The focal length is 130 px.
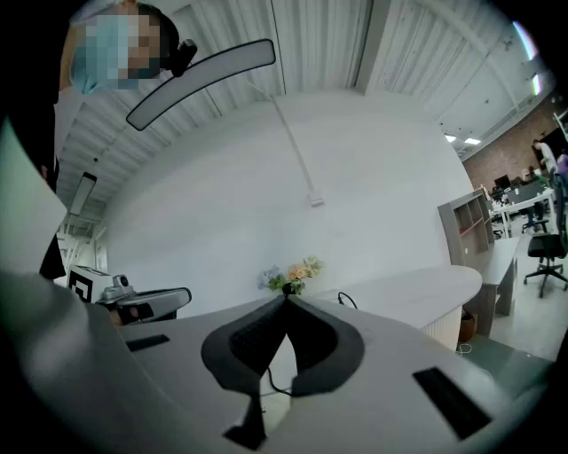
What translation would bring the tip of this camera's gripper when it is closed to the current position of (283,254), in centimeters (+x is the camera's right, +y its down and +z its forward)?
(-0.8, 11.1, 71.8)

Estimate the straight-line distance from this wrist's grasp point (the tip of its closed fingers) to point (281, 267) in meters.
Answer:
0.732

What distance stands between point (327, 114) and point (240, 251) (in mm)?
1369

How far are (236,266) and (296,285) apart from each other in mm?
437

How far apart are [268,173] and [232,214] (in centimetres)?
38.8

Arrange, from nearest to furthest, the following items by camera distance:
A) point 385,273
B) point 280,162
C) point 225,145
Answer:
point 385,273, point 280,162, point 225,145

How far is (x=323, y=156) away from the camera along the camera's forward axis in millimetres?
901

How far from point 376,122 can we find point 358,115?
0.180 m

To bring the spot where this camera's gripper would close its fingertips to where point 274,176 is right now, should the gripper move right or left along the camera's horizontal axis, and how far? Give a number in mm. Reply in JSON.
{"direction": "left", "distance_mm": 74}

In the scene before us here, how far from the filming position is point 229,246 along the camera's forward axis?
0.868 m

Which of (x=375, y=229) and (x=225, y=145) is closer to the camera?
(x=375, y=229)

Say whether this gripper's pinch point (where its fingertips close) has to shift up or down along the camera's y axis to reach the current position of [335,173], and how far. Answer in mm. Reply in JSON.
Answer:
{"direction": "up", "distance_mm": 437}

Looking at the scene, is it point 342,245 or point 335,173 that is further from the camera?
point 335,173

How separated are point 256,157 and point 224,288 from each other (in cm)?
99.8

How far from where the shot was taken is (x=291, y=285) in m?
0.652

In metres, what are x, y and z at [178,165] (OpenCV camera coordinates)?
(-1.082, -0.633, 1.065)

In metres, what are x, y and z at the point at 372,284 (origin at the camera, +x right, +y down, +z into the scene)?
(0.503, 0.329, 0.667)

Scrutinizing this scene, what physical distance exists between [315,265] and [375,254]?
455 mm

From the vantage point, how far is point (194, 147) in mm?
1076

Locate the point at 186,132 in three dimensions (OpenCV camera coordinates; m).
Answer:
(-1.159, -1.117, 1.151)

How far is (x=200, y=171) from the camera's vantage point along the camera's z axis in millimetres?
1007

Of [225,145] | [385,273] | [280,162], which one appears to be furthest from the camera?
[225,145]

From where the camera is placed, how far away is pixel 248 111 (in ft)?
3.541

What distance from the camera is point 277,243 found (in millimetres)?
838

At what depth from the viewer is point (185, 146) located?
1.102 meters

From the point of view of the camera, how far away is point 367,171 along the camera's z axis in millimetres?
848
